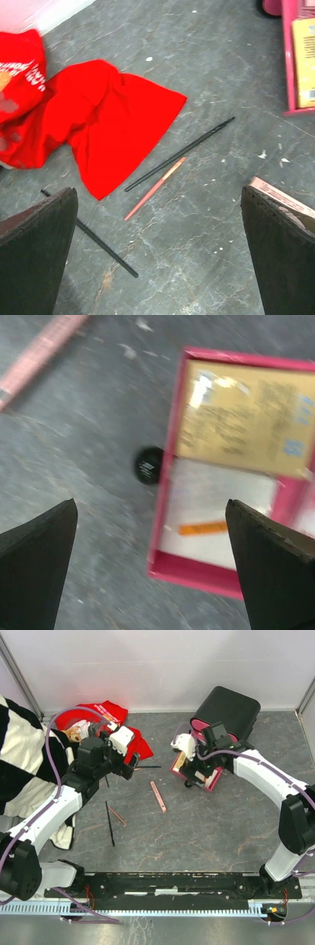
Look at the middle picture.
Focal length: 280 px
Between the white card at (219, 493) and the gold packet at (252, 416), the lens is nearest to the gold packet.
